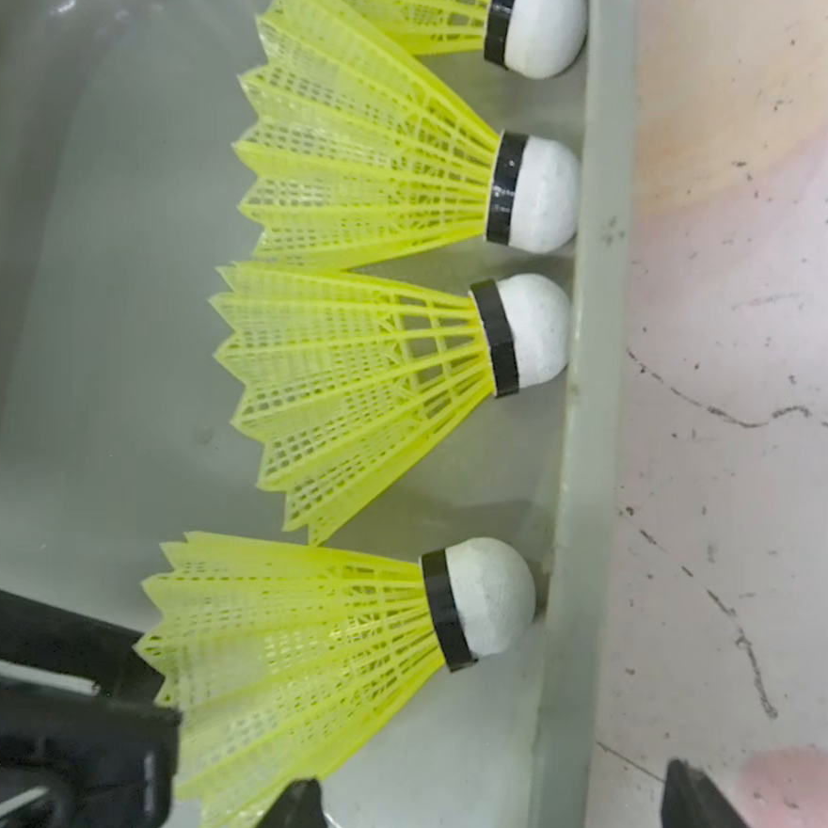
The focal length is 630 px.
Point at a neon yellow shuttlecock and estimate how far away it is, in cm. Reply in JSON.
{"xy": [300, 642], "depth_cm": 13.6}
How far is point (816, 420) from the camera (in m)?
0.151
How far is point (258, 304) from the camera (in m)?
0.136
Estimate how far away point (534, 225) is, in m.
0.156
